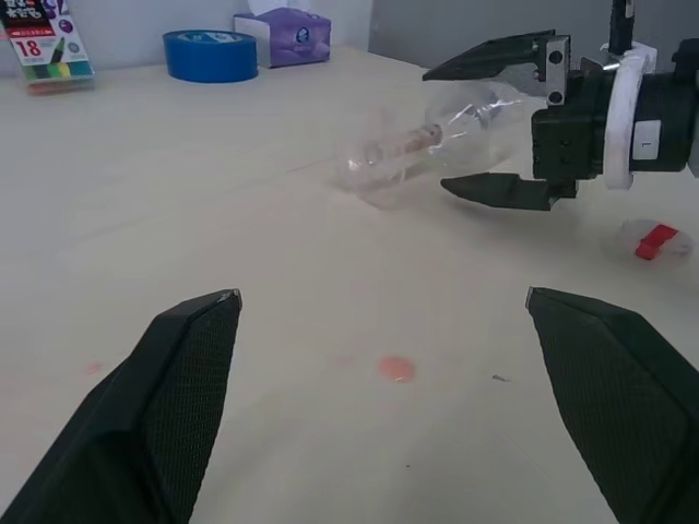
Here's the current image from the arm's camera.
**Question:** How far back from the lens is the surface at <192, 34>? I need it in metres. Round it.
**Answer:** Depth: 0.57 m.

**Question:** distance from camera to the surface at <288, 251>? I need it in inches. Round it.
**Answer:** Around 10 in.

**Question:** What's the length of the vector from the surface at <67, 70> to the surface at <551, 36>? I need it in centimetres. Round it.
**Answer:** Best guess: 48 cm.

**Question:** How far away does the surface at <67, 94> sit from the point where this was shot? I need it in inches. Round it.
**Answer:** I'd say 18 in.

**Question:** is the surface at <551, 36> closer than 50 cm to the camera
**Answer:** Yes.

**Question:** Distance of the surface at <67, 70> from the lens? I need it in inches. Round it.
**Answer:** It's about 18 in away.

